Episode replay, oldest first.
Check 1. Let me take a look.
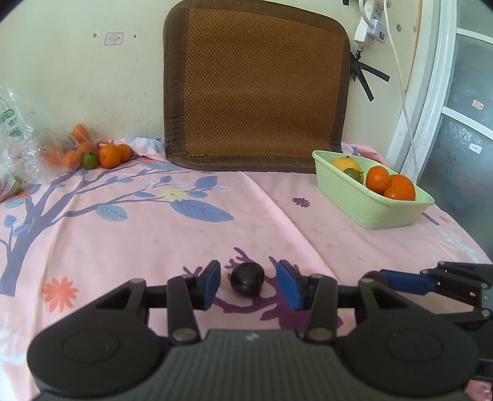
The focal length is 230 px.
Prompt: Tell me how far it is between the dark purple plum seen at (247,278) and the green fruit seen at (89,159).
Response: 11.8 inches

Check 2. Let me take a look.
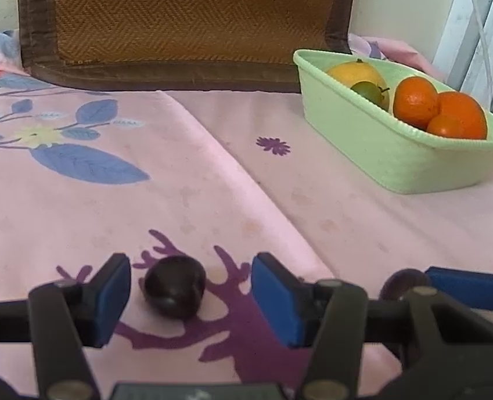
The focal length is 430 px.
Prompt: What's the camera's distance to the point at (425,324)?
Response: 3.4 inches

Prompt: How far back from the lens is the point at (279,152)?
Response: 11.8 inches

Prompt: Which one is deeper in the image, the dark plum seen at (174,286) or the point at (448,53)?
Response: the point at (448,53)

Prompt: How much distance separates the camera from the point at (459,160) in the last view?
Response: 11.0 inches

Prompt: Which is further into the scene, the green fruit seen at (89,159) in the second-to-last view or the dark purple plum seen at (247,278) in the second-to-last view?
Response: the green fruit

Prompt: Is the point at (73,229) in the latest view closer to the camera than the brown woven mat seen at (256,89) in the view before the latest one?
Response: yep

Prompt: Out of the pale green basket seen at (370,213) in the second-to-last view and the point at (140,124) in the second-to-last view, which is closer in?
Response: the pale green basket seen at (370,213) in the second-to-last view

